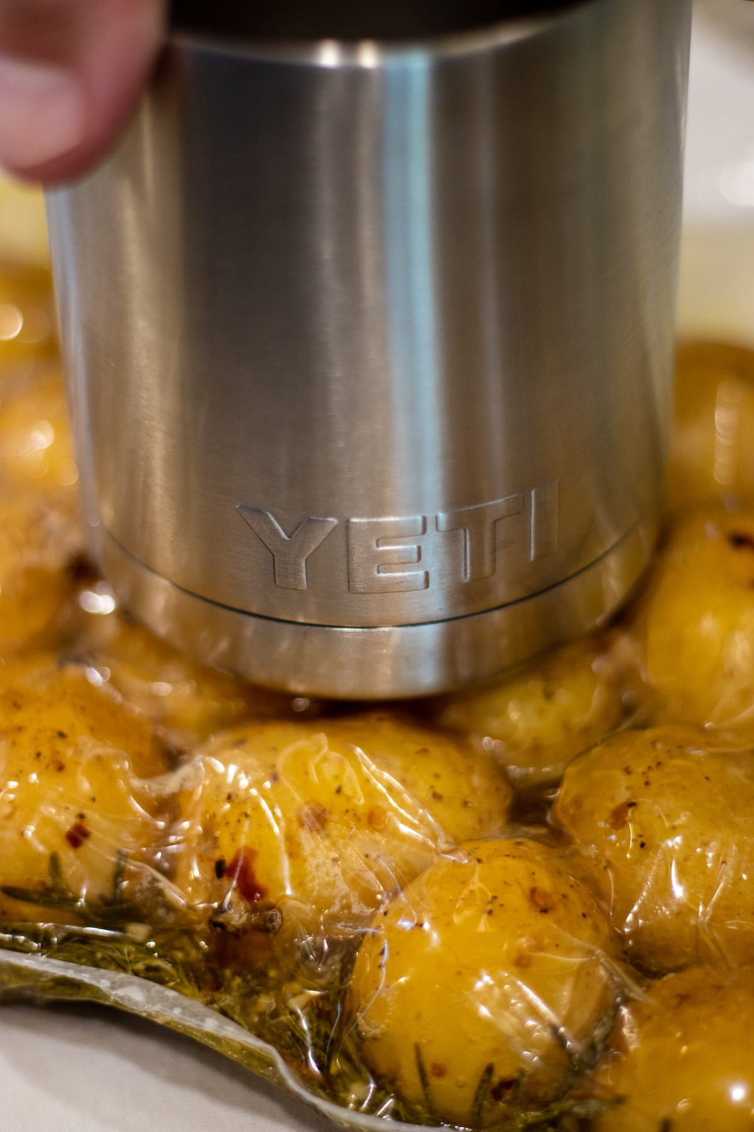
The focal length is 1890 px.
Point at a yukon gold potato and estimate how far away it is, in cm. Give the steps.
Position in the image: (326, 817)
Opposite edges: (176, 854), (502, 776)
Apparent size = √((502 − 176)² + (854 − 776)²) = 335 px
True size ≈ 4.5 cm
Depth = focal length × true size / apparent size = 1890 × 4.5 / 335 = 25.4 cm
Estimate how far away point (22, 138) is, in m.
0.20
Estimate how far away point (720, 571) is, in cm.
27.5
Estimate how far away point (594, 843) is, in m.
0.25
